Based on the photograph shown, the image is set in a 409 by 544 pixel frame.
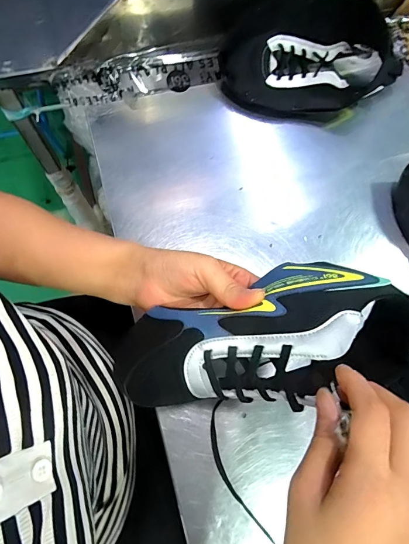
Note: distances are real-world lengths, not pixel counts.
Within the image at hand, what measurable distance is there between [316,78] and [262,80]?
82 mm

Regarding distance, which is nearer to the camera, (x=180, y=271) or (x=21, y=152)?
(x=180, y=271)

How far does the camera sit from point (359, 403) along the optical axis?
0.204 metres

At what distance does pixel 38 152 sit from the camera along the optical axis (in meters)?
0.627

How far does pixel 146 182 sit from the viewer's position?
0.458 meters

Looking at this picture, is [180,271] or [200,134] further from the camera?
[200,134]

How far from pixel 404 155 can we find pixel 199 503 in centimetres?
51.8

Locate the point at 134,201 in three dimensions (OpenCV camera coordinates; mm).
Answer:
(-91, -92, 453)

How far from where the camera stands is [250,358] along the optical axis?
10.01 inches

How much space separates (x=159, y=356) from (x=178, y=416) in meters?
0.143

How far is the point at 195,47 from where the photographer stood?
50.4 cm

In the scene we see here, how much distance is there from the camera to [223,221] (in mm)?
452

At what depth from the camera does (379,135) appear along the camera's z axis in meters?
0.511

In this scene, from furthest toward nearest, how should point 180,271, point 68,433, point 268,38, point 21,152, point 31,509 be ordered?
point 21,152
point 268,38
point 180,271
point 68,433
point 31,509

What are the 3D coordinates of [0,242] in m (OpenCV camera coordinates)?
(-0.185, -0.027, 0.314)

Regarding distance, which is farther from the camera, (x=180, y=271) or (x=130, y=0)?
(x=130, y=0)

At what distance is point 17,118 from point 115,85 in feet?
0.572

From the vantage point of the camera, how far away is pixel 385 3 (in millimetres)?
553

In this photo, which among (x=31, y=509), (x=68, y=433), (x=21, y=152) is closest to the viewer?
(x=31, y=509)

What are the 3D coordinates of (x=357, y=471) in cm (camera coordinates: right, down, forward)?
(7.8, 10.2, 18.3)

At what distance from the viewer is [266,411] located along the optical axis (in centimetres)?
38.9

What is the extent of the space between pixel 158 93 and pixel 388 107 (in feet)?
1.142

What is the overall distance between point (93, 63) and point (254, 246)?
0.345 m
